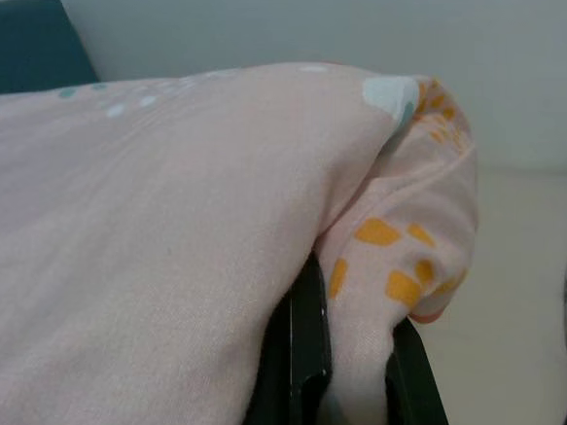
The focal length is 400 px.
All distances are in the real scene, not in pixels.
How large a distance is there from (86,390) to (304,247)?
46 mm

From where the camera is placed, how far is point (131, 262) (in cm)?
8.4

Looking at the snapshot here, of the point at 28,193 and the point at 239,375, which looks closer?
the point at 239,375

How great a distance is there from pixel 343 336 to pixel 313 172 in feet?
0.125

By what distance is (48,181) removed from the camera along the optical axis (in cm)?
13.2

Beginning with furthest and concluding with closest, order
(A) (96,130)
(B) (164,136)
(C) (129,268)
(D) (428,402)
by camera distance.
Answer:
1. (A) (96,130)
2. (B) (164,136)
3. (C) (129,268)
4. (D) (428,402)

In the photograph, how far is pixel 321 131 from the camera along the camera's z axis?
4.06 inches

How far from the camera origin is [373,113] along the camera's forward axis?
0.369ft

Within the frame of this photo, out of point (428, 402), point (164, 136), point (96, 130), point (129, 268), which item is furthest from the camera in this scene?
point (96, 130)

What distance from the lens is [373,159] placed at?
0.343ft

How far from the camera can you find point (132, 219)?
0.096 meters

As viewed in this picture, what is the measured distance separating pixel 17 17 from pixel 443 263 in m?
1.109

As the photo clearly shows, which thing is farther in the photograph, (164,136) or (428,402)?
(164,136)

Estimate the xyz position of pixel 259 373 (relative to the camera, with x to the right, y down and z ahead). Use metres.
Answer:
(-0.004, 0.026, 0.064)

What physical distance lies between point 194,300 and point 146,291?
12 mm

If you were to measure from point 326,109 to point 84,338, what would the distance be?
83mm

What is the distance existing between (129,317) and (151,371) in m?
0.012

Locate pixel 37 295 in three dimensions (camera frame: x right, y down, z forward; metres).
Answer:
(-0.055, 0.019, 0.090)

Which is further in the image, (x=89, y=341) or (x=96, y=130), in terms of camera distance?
(x=96, y=130)

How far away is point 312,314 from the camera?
0.231 ft

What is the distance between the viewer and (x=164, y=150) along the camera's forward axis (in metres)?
0.117

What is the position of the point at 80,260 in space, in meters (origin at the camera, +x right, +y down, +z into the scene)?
(-0.047, 0.011, 0.092)

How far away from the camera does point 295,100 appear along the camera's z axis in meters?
0.120
